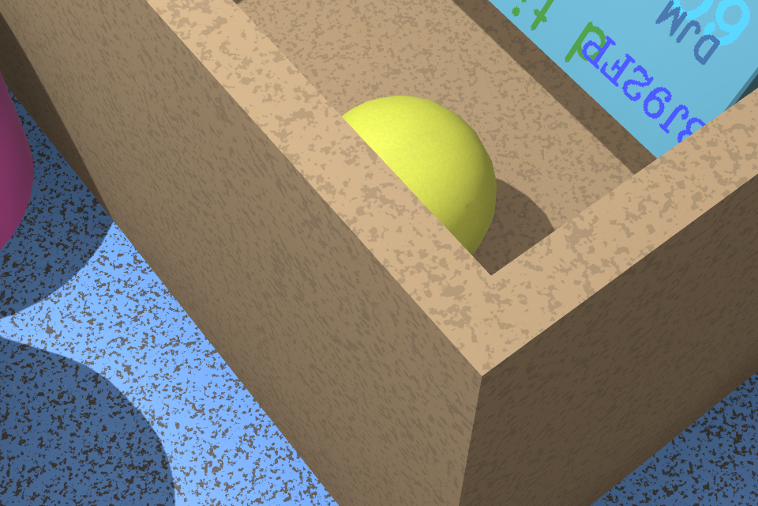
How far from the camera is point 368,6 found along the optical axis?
47.2 centimetres

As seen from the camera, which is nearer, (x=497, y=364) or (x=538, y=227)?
(x=497, y=364)

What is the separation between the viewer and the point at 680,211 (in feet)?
0.761

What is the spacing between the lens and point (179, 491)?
0.382 m

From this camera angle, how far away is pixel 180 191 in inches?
12.76

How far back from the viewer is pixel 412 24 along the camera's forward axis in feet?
1.536

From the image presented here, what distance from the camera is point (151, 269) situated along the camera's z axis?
0.420 m

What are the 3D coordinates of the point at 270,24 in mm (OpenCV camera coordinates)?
(-39, -83, 468)

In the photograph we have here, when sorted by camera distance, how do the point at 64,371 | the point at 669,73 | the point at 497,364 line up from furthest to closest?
the point at 64,371 > the point at 669,73 > the point at 497,364

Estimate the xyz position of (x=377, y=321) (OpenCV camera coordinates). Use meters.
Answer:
(0.000, 0.013, 0.247)

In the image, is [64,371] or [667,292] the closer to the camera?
[667,292]

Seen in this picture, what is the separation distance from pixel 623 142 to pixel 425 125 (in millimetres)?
99

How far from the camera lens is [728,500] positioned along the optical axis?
382 millimetres

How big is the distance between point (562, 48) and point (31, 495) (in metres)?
0.201

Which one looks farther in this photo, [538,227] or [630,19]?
[538,227]

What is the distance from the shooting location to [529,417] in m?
0.257

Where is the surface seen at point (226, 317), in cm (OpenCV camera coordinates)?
(-4.3, 1.8, 36.4)

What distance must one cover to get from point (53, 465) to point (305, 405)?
0.093 metres

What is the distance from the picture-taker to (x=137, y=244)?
1.367 ft

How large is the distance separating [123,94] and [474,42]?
0.181 meters

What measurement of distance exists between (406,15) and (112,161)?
14.3 cm

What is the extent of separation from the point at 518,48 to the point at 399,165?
11.7cm

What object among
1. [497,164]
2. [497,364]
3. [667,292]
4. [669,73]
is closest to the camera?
[497,364]
